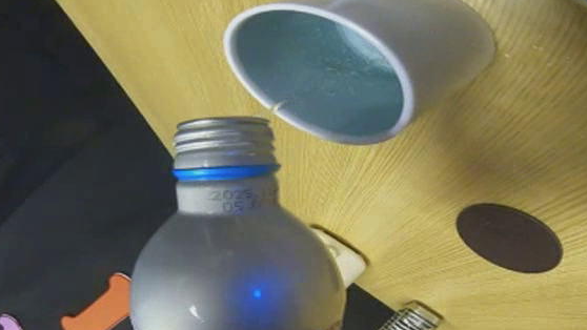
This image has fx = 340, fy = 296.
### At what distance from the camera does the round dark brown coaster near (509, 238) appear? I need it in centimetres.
19.0

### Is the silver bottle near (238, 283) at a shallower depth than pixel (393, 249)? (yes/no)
Yes

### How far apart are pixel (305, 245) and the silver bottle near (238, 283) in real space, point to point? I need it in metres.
0.023

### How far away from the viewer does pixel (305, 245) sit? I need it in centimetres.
8.8

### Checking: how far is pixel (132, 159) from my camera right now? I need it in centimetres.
67.5

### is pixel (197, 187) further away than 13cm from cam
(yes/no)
No

